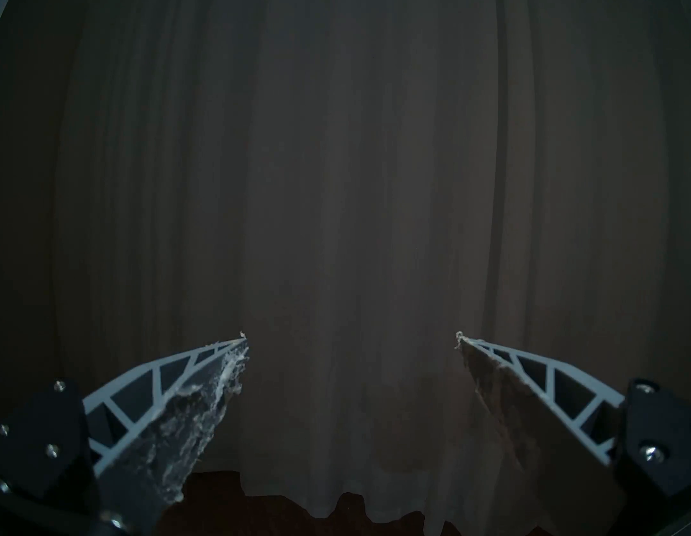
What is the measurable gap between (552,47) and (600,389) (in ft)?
3.226

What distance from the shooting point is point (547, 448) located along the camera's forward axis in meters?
0.064

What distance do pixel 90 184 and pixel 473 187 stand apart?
1.392 meters

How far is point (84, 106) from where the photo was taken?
3.597ft

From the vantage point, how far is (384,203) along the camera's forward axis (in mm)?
843

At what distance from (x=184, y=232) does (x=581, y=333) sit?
47.85 inches

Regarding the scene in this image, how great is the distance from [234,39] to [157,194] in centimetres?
56.7

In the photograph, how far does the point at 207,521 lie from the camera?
0.873 metres

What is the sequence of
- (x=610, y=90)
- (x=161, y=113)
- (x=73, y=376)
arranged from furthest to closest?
(x=73, y=376) → (x=161, y=113) → (x=610, y=90)

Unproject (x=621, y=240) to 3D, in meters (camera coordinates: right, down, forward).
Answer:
(0.717, -0.067, 0.697)

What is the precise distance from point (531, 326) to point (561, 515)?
823 millimetres

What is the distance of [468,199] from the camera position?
2.504 ft

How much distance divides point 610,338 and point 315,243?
33.53 inches

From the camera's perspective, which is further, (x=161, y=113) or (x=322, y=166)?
(x=161, y=113)

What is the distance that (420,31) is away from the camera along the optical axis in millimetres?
762

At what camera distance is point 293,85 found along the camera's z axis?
0.864m

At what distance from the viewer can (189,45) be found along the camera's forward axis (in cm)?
94.2

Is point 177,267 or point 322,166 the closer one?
point 322,166

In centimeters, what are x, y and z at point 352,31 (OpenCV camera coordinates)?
(1.4, -66.9, 80.2)

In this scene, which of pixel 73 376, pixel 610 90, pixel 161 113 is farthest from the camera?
pixel 73 376

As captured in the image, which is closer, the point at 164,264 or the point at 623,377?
the point at 623,377

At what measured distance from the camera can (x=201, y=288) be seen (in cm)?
99.8

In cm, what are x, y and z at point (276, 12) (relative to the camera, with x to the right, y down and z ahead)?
(-21.9, -78.2, 84.7)
